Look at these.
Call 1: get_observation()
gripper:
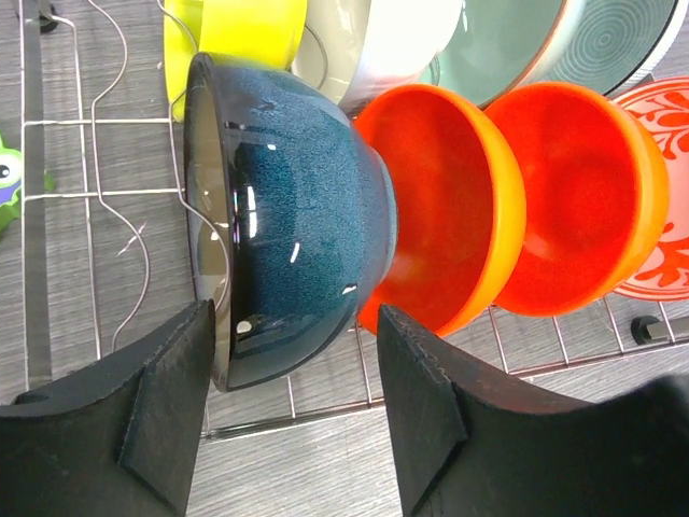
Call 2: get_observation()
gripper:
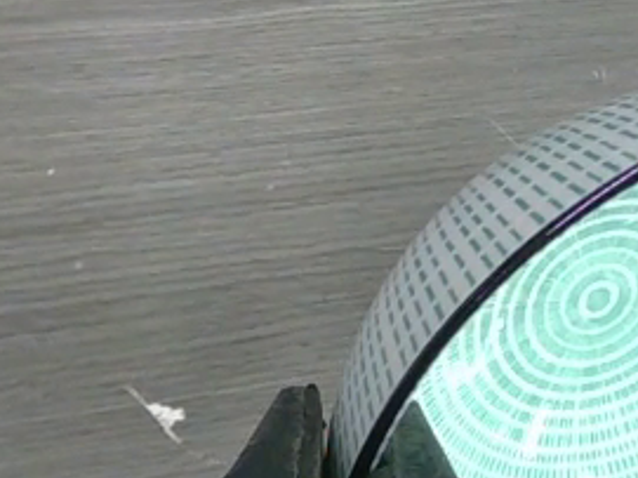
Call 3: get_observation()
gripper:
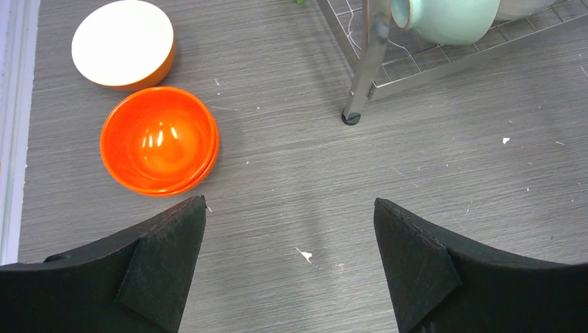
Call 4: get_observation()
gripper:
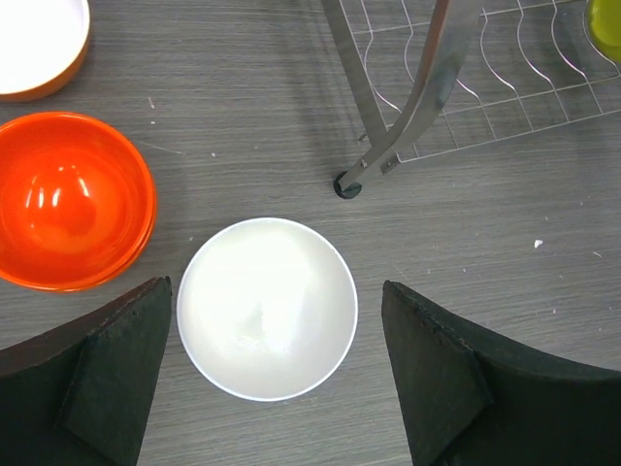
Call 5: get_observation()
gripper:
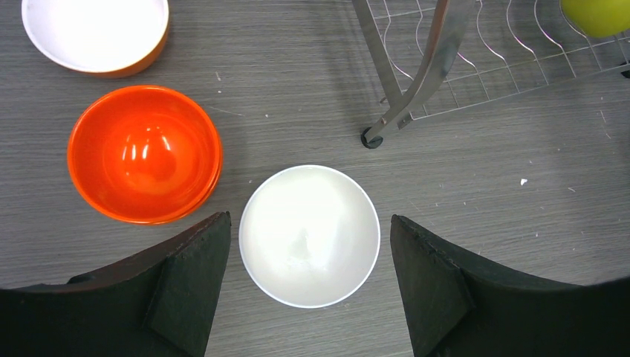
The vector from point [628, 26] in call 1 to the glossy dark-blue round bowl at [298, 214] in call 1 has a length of 24.5 cm.
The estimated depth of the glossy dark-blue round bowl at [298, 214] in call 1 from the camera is 12.2 cm.
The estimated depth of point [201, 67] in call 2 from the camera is 32.8 cm.
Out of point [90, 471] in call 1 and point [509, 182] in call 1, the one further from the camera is point [509, 182] in call 1.
